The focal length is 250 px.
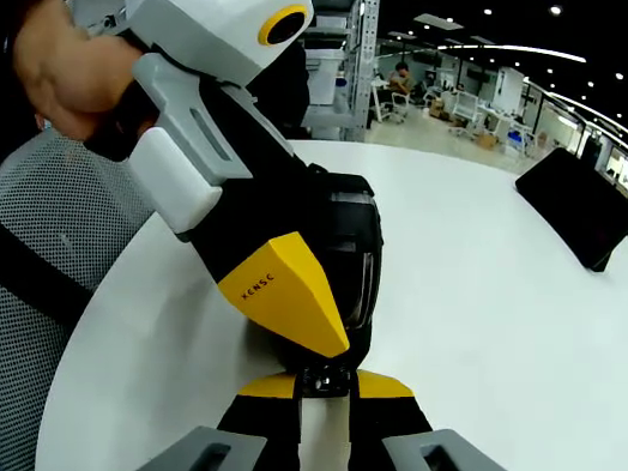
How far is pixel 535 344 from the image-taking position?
0.429 feet

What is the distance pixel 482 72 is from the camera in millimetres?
3863

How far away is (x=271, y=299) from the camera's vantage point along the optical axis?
0.266 ft

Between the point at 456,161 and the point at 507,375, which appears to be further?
the point at 456,161

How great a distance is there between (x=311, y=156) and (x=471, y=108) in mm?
4368

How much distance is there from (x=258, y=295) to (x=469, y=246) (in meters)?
0.226

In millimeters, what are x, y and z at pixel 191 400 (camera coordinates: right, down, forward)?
(-70, 91, 107)

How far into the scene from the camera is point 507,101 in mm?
3580

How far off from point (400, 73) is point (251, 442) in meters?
5.199

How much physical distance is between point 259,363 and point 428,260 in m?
0.160

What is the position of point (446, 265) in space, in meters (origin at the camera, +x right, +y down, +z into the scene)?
(0.116, 0.026, 0.201)

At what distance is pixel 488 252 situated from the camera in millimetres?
217

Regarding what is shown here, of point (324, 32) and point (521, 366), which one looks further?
point (324, 32)

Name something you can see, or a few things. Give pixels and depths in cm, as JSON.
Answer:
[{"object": "black round tape measure", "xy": [342, 255], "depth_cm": 10.1}]

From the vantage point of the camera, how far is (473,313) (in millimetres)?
160

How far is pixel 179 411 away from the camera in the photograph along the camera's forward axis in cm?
10.1

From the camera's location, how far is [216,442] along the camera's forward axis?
48mm

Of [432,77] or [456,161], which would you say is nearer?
[456,161]
